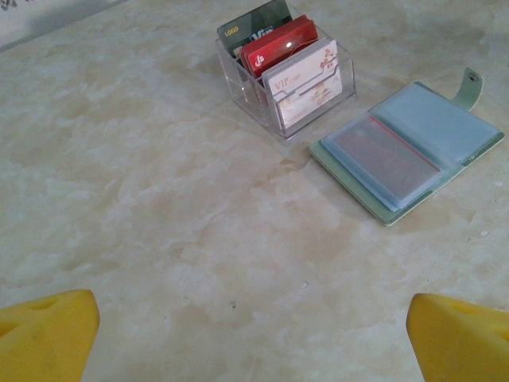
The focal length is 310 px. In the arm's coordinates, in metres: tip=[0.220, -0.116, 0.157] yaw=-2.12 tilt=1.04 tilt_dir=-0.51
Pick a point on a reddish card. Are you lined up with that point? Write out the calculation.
Reddish card: pixel (383, 160)
Spot straight below the gripper: (265, 359)
Gap right in the picture ~ 0.112 m
Gap up in the picture ~ 0.160 m
Picture right, in the arm's axes = (cos(yaw), sin(yaw)) = (cos(-2.12), sin(-2.12)) = (-0.522, -0.853)
Picture up, in the arm's axes = (-sin(yaw), cos(yaw)) = (0.853, -0.522)
Move = gap right * picture right + gap up * picture up = 0.112 * (-0.522, -0.853) + 0.160 * (0.853, -0.522) = (0.078, -0.179) m
Goal = tip + move = (0.220, -0.116) + (0.078, -0.179) = (0.298, -0.295) m
Length of the move = sqrt(0.078**2 + (-0.179)**2) = 0.195 m
Lined up (within 0.02 m)? 0.195 >= 0.02, so no
